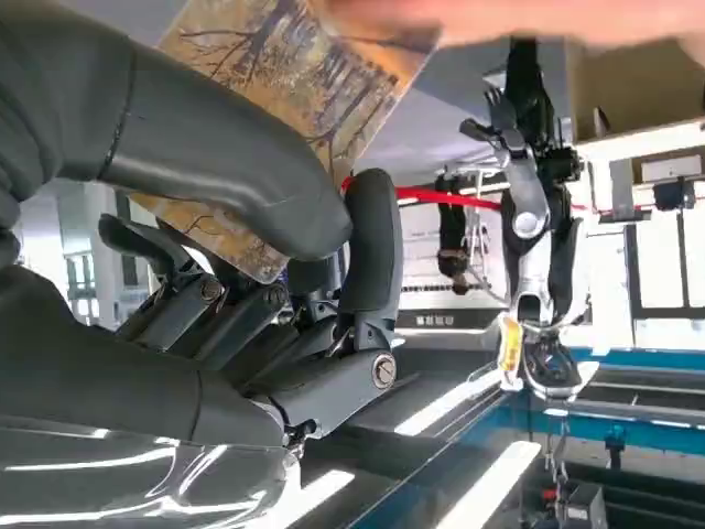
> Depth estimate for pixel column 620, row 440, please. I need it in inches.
155.0
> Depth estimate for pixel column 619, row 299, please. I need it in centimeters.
763.2
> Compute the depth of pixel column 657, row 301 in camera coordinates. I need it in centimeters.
731.2
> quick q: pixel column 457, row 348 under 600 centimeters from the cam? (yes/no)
no
